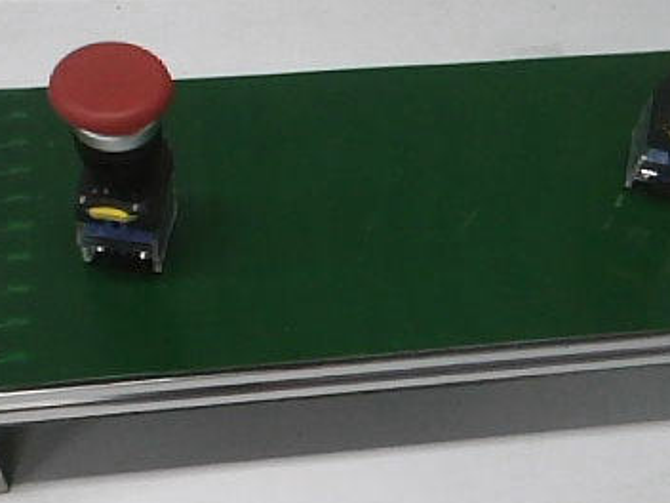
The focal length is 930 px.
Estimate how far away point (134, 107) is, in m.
0.282
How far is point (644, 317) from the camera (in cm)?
34.1
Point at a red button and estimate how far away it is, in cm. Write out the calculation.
Position in the image: (111, 90)
Opposite edges: (50, 88), (172, 88)
Size in the image = 172 - 50 = 122 px
Physical size ~ 3.7 cm
Depth = focal length * physical size / size in the image = 930 * 3.7 / 122 = 28.2 cm
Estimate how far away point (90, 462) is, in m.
0.380
